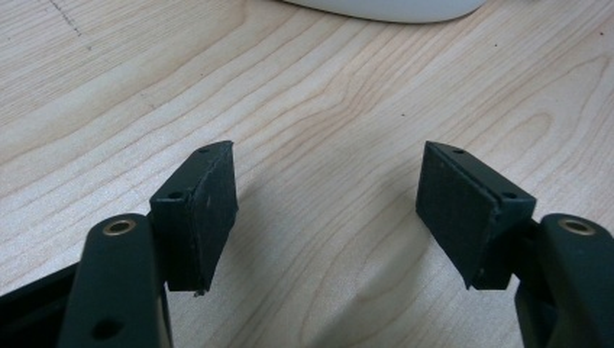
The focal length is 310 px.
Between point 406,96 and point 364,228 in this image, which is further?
point 406,96

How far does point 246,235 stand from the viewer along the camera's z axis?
101 millimetres

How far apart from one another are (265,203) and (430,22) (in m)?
0.112

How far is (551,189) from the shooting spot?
109 mm

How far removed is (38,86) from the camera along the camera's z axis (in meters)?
0.125

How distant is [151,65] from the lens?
13.0 cm

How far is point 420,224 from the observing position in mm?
103

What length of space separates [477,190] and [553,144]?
0.249ft

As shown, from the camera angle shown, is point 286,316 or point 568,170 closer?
point 286,316

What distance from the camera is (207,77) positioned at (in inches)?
5.04

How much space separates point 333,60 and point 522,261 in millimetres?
101

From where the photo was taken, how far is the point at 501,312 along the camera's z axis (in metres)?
0.091

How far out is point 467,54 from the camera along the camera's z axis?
137 mm

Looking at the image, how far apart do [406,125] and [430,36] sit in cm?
5.1

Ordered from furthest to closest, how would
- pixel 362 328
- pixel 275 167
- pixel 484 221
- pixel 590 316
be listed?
1. pixel 275 167
2. pixel 362 328
3. pixel 484 221
4. pixel 590 316

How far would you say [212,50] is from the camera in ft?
0.441

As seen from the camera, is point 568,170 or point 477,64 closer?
point 568,170

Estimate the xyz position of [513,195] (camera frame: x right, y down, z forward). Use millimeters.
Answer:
(43, 4, 64)

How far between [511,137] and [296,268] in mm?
95

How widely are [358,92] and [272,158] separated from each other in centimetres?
4.5

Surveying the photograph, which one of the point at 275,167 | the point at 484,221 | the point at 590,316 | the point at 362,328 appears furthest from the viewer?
the point at 275,167

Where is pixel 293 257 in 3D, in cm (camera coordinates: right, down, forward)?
(-0.4, 2.6, 9.8)

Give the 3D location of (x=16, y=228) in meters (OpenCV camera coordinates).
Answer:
(-0.093, 0.018, 0.100)
